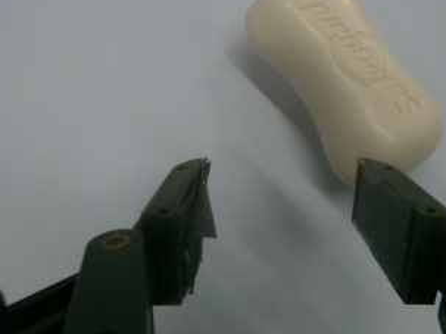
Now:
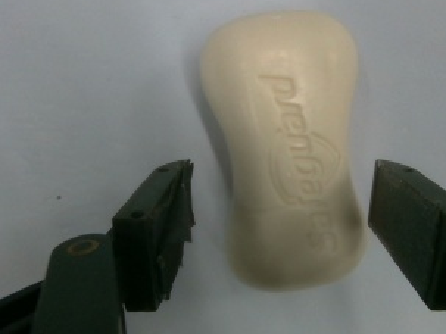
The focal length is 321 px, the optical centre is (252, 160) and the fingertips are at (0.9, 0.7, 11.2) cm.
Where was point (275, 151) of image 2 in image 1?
[336, 52]
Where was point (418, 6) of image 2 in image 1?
out of view
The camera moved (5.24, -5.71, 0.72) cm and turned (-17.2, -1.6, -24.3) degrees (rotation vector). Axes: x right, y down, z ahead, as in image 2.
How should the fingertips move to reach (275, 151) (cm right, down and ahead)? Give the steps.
In image 1: (336, 52)
Lens distortion: small
Without the rotation = (336, 52) rotated by (17.2, 1.6, 24.3) degrees = (423, -13)
Parallax in y = -13 − 151 = -164 px
Pixels from centre = -13 − 160 = -173 px
Depth = (focal length × move down − pixels from centre × move ahead) / parallax = (321 × (-5.71) − (-173) × 0.72) / (-164) = (-1832.91 − (-124.56)) / (-164) = -1708.35 / (-164) = 10.4 cm
Right of the camera = (x − centre x) × depth / focal length = (275 − 252) × 10.4 / 321 = 0.7 cm
Down from the camera = (y − centre y) × depth / focal length = (151 − 160) × 10.4 / 321 = -0.3 cm
Offset = (right, down, depth) − fingertips = (0.7, -0.3, 10.4) − (0.9, 0.7, 11.2) = (-0.2, -1.0, -0.8) cm
Would closing now pinch that exact spot? maybe
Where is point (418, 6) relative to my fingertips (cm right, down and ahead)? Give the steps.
In image 1: out of view, so can't triangulate
Estimated depth ≈ 13.1 cm
Right of the camera = (x − centre x) × depth / focal length = (418 − 252) × 13.1 / 321 = 6.8 cm
Down from the camera = (y − centre y) × depth / focal length = (6 − 160) × 13.1 / 321 = -6.3 cm
Offset = (right, down, depth) − fingertips = (6.8, -6.3, 13.1) − (0.9, 0.7, 11.2) = (5.9, -7.0, 1.9) cm
Would closing now pinch that exact spot? no
